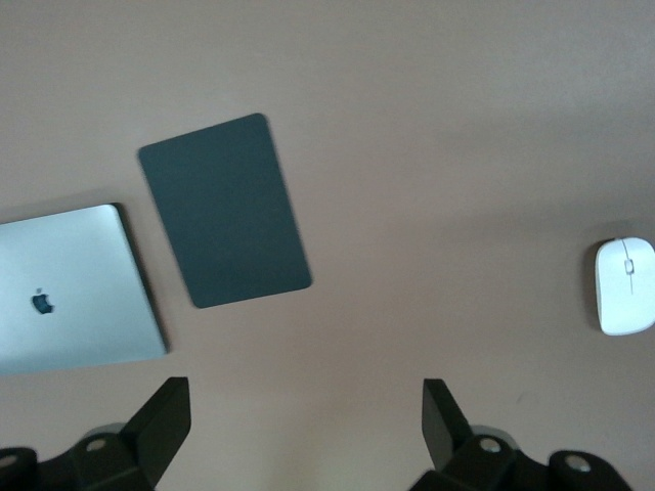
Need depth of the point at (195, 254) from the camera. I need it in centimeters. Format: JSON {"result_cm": 48.7}
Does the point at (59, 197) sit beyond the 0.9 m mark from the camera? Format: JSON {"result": false}
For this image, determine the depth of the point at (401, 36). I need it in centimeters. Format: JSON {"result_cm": 39.3}
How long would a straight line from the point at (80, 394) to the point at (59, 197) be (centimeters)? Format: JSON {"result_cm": 29.1}
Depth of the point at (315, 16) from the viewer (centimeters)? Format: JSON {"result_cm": 39.6}
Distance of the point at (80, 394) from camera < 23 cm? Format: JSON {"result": false}
